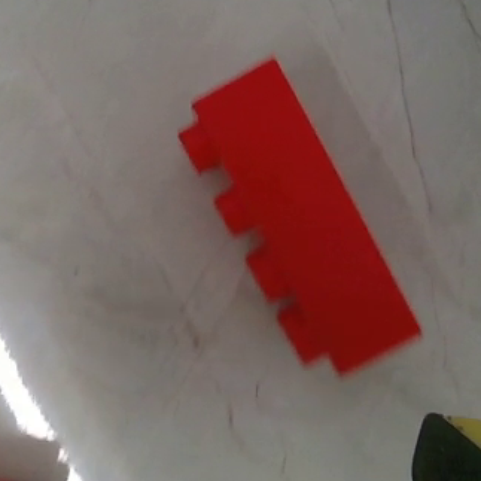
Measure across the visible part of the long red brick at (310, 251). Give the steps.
True size ≈ 6.2 cm
Endpoints: (221, 87), (370, 360)
Apparent size = sqrt((370 - 221)^2 + (360 - 87)^2) = 311 px
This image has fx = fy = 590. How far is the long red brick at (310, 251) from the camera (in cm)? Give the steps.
Distance from the camera = focal length * true size / apparent size = 590 * 6.2 / 311 = 11.8 cm
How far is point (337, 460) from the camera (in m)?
0.150
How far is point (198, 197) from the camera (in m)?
0.148
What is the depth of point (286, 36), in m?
0.145
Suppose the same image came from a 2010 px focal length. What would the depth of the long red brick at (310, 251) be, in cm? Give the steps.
Distance from the camera = focal length * true size / apparent size = 2010 * 6.2 / 311 = 40.1 cm
